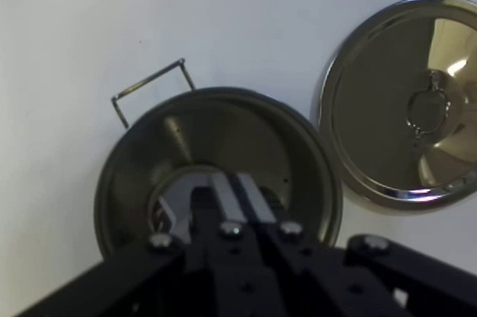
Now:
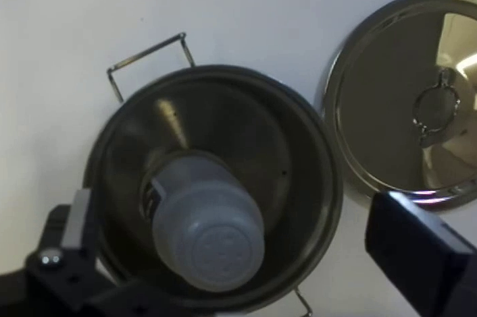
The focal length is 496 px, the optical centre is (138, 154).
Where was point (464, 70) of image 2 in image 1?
[454, 72]
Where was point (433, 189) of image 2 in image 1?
[429, 187]
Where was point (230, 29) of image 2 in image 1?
[226, 45]
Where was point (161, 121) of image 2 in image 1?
[166, 137]
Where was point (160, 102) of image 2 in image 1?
[165, 119]
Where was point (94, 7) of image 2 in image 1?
[93, 31]
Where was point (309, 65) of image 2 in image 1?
[304, 75]
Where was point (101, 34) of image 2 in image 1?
[102, 57]
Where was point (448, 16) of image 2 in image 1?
[438, 21]
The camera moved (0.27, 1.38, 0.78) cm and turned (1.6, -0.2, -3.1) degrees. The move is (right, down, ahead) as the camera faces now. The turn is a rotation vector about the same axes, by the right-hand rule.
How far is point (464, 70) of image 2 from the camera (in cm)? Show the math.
Match in image 1: (454, 72)
Lens distortion: small
Corrected for the turn = (454, 72) rotated by (-1.6, 0.2, 3.1) degrees = (459, 103)
Shift in y = 103 - 70 = 33 px
Pixels from centre = 103 - 154 = -51 px
Depth = (focal length * move down - pixels from centre * move ahead) / shift = (496 * 1.38 - (-51) * 0.78) / 33 = (684.48 - (-39.78)) / 33 = 724.26 / 33 = 21.9 cm
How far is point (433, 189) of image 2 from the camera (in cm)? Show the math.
Match in image 1: (429, 187)
Lens distortion: small
Corrected for the turn = (429, 187) rotated by (-1.6, 0.2, 3.1) degrees = (430, 217)
Shift in y = 217 - 189 = 28 px
Pixels from centre = 217 - 154 = 63 px
Depth = (focal length * move down - pixels from centre * move ahead) / shift = (496 * 1.38 - 63 * 0.78) / 28 = (684.48 - 49.14) / 28 = 635.34 / 28 = 22.7 cm
